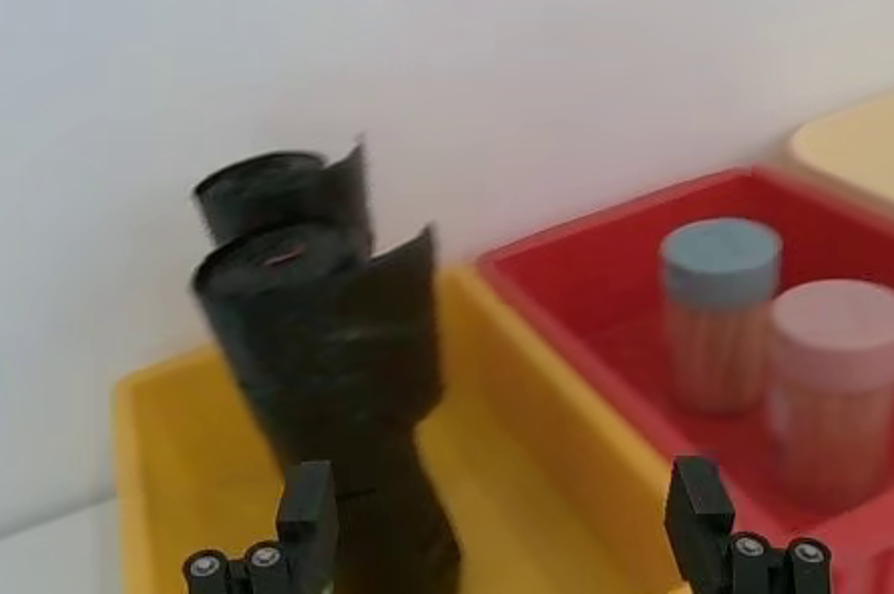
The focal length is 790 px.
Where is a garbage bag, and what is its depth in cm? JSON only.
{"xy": [352, 452], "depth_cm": 26.6}
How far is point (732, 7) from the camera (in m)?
0.455
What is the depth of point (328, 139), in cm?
37.8
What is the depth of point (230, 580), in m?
0.148
